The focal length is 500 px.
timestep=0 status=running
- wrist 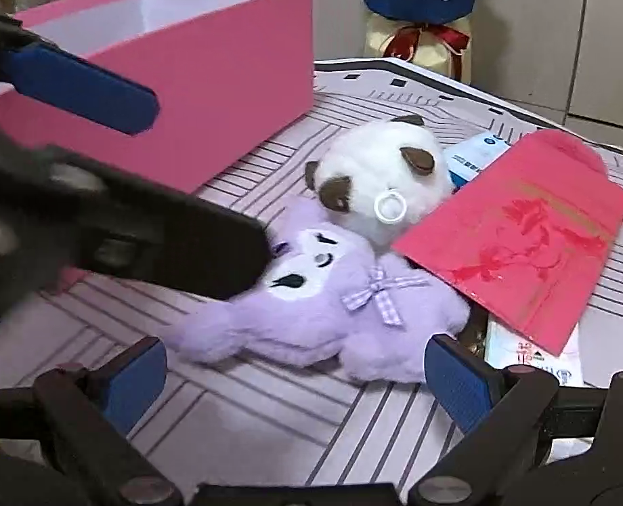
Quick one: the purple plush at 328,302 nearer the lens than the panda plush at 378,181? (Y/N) Y.
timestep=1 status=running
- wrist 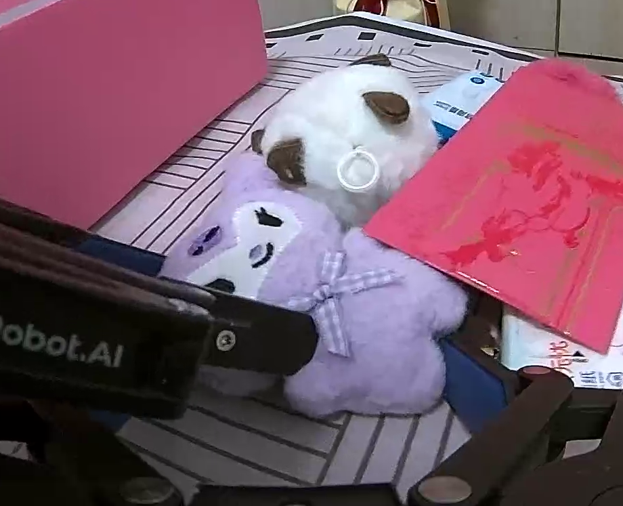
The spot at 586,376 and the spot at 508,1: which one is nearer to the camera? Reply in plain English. The spot at 586,376 is the nearer one.
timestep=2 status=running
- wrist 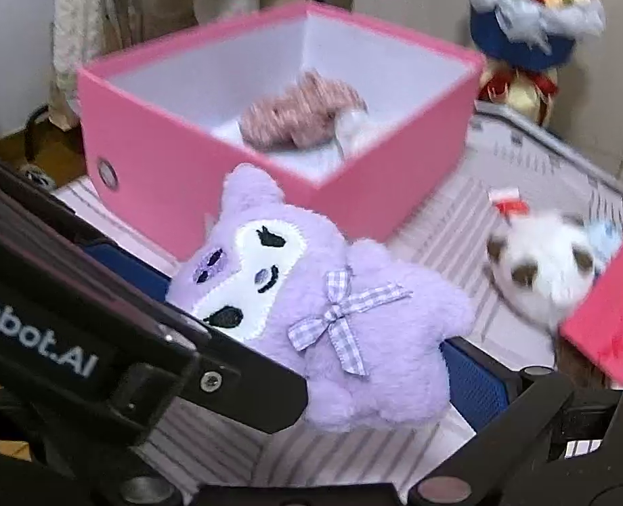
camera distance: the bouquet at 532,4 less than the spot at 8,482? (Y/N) N.
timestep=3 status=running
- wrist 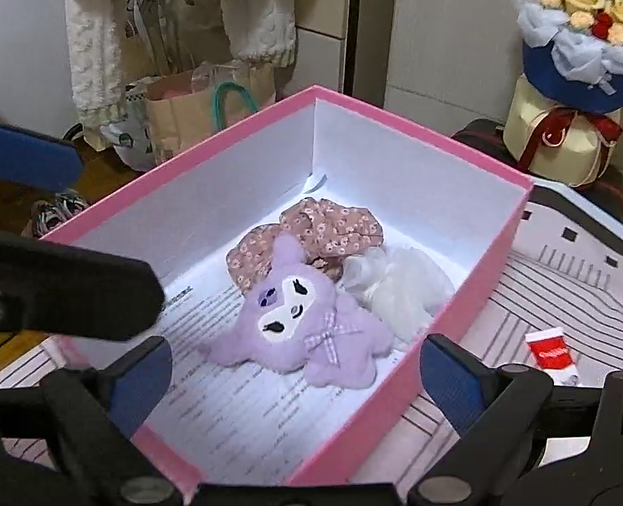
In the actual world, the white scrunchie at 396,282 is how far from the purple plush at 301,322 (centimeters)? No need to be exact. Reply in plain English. I'd say 8 centimetres.
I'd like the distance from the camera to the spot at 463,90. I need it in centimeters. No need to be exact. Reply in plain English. About 98 centimetres from the camera.
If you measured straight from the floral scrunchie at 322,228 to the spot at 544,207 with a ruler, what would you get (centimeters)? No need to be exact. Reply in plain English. 28 centimetres
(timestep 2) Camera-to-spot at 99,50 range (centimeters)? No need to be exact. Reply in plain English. 102 centimetres.
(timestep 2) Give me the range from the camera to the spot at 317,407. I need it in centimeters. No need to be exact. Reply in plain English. It's about 13 centimetres away.
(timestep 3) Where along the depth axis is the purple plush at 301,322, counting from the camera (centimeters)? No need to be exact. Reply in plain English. Somewhere near 33 centimetres.
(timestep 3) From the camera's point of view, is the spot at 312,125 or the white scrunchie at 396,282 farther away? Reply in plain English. The spot at 312,125 lies farther out.
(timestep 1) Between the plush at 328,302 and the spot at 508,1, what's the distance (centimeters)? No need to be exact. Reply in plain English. roughly 92 centimetres
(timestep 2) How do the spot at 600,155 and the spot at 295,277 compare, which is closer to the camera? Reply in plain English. the spot at 295,277
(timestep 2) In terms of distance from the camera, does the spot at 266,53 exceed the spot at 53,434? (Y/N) Y.
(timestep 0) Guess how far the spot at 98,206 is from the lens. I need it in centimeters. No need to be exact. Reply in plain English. The depth is 7 centimetres.
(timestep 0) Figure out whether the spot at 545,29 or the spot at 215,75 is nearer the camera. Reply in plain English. It's the spot at 215,75.
